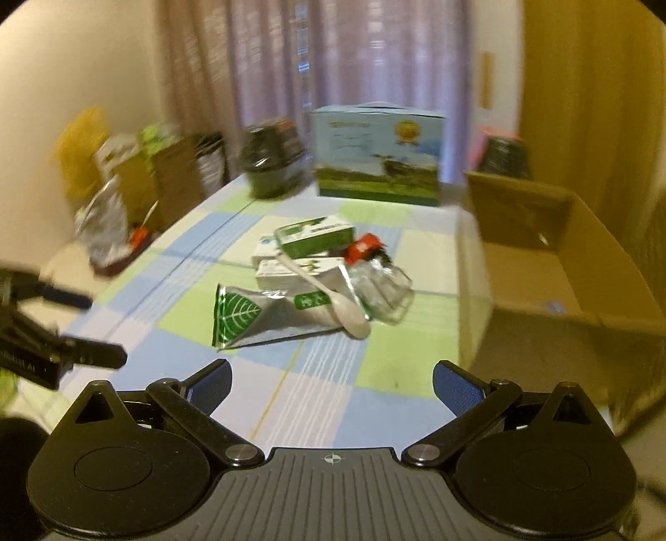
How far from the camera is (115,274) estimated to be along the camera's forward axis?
99.7 cm

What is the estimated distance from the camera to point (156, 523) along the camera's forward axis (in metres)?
0.033

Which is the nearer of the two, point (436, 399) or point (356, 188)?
point (436, 399)

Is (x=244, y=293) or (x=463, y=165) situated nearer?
(x=244, y=293)

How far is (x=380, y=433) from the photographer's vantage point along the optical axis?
270 mm

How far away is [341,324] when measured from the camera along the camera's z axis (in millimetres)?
376

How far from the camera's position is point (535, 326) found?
208 millimetres

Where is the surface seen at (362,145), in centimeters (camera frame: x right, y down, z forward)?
(6.4, -29.3, 59.7)

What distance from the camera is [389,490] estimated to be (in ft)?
0.153

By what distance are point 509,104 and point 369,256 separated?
2.064 feet

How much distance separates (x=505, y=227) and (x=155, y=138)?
5.133 feet

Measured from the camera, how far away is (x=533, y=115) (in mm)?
562

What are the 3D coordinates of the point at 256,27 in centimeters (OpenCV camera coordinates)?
(-39.7, -138.3, 118.8)

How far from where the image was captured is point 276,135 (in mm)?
628

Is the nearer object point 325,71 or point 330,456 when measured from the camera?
point 330,456

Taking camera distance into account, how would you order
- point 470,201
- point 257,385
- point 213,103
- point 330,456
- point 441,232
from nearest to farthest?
point 330,456 → point 257,385 → point 470,201 → point 441,232 → point 213,103

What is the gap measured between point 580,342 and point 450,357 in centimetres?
15.7

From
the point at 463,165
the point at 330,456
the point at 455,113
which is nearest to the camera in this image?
the point at 330,456

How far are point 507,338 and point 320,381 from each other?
19.3 cm

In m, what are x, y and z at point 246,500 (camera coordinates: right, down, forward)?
(-0.014, 0.036, 0.043)

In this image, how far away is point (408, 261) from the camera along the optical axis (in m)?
0.486

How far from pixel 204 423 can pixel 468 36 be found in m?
1.651

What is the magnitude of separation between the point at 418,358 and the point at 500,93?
0.877m
